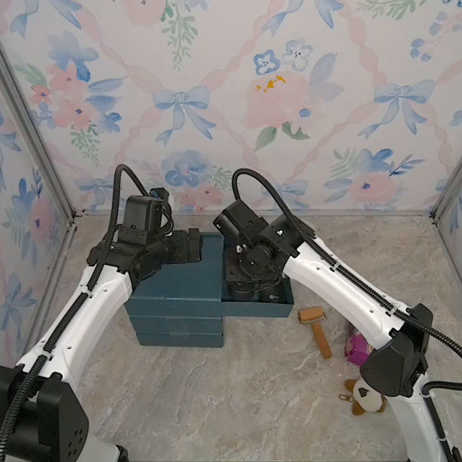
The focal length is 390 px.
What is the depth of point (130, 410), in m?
0.85
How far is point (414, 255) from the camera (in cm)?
113.7
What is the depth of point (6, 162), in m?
0.93
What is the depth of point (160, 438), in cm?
82.1
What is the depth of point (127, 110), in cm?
100.8
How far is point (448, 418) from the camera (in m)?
0.84
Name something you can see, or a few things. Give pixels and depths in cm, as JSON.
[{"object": "teal drawer cabinet", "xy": [179, 304], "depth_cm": 77.4}, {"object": "purple snack bag", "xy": [358, 350], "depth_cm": 88.2}, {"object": "brown plush dog toy", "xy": [364, 399], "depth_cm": 84.4}]
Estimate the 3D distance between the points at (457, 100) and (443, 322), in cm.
56.8
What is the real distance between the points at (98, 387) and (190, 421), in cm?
22.8
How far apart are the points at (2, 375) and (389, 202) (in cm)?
116.6
